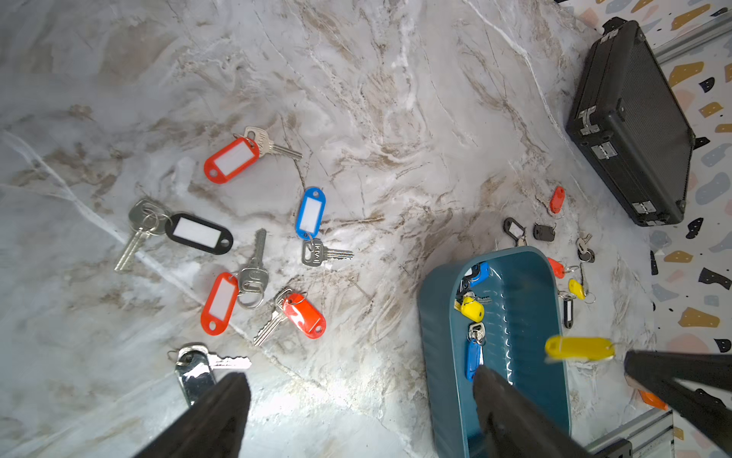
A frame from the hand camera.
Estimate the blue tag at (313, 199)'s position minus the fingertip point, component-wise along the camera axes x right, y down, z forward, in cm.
(-4.6, -8.5, 15.1)
